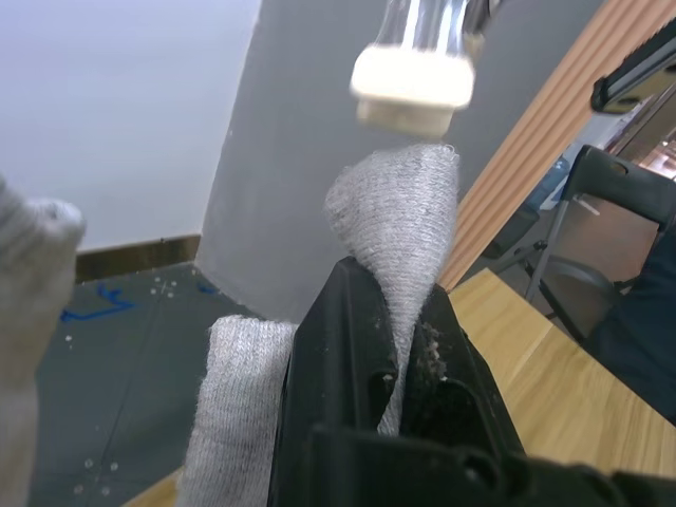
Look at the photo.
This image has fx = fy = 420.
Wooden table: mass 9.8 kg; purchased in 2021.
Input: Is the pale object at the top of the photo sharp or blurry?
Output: Slightly blurry
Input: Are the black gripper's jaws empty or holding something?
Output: Holding something
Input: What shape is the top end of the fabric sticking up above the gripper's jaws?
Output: It is a rounded, bulging lump that narrows down towards the jaws.
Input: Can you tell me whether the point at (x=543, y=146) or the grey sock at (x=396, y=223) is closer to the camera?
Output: the grey sock at (x=396, y=223)
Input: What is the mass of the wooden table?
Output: The wooden table has a mass of 9.8 kg.
